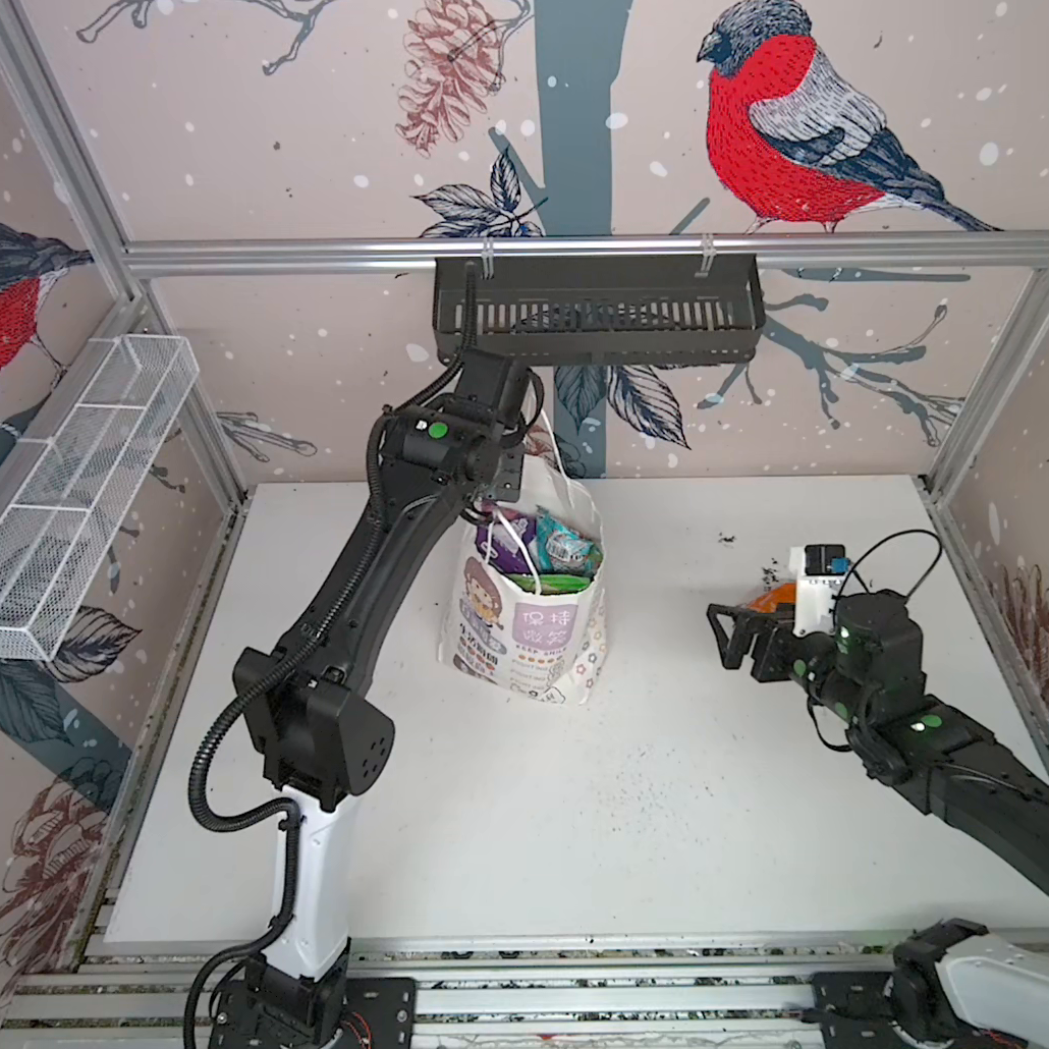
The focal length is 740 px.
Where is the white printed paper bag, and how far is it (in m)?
(546, 648), 0.845 m
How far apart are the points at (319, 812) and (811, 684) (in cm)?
45.3
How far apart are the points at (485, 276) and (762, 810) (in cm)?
74.2
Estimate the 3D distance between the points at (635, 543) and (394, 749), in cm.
64.4
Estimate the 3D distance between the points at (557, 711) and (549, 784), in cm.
10.2
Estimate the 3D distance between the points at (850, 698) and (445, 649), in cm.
53.4
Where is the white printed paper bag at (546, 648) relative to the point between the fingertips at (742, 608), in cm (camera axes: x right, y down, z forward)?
-22.1, 4.6, 1.4
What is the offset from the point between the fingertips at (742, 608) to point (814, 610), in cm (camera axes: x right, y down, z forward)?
4.4, -0.6, -10.2
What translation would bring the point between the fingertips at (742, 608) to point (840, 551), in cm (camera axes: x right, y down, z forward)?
6.7, -6.4, -10.9
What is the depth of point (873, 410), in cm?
116.5
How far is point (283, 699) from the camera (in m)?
0.575
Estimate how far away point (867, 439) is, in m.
1.212
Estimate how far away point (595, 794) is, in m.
0.899
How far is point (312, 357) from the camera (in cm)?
108.2
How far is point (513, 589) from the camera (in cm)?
78.1
